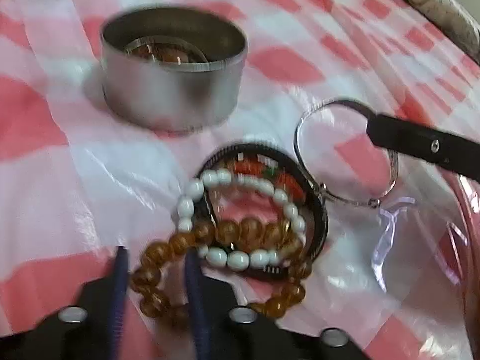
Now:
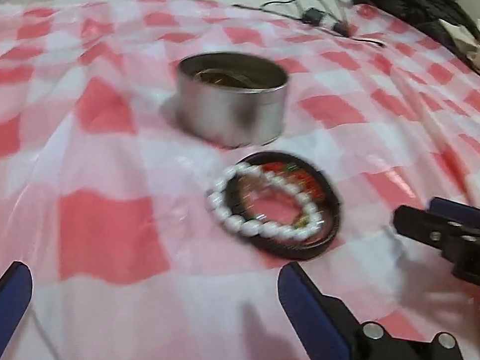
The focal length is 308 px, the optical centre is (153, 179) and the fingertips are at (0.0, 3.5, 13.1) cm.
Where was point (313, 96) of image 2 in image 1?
[260, 49]
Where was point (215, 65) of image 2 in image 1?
[148, 33]
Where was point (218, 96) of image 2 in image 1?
[161, 76]
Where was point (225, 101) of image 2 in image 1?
[171, 81]
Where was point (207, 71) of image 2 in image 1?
[140, 42]
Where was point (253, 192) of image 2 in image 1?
[222, 198]
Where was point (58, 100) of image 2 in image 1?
out of view
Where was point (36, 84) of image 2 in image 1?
out of view
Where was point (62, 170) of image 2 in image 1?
out of view
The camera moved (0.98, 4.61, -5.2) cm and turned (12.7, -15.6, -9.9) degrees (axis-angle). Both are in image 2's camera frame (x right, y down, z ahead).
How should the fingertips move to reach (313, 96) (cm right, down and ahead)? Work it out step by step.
Same point in image 1: (260, 49)
Lens distortion: too large to triangulate
Estimated depth ≈ 28.1 cm
Right of the camera ≈ 16.7 cm
Down from the camera ≈ -8.7 cm
Offset = (right, down, depth) − fingertips = (16.7, -8.7, 28.1) − (0.0, 3.5, 13.1) = (16.7, -12.2, 15.0) cm
Would the fingertips close on that exact spot? no
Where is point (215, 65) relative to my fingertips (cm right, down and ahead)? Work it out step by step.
Same point in image 1: (148, 33)
Lens distortion: too large to triangulate
Estimated depth ≈ 27.8 cm
Right of the camera ≈ 6.0 cm
Down from the camera ≈ -11.0 cm
Offset = (right, down, depth) − fingertips = (6.0, -11.0, 27.8) − (0.0, 3.5, 13.1) = (6.0, -14.5, 14.7) cm
Would the fingertips close on that exact spot? no
